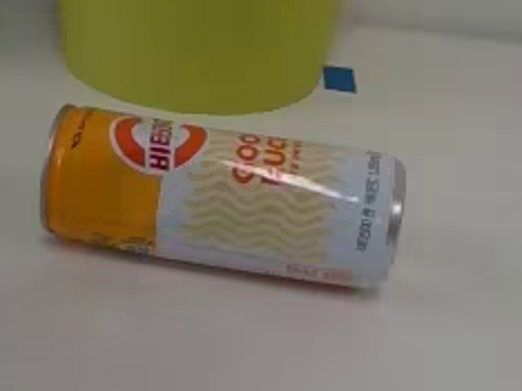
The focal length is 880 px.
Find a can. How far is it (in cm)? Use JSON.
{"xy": [163, 188], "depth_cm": 32.2}
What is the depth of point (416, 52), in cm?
57.2
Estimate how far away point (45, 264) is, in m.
0.34
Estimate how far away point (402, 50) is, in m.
0.57
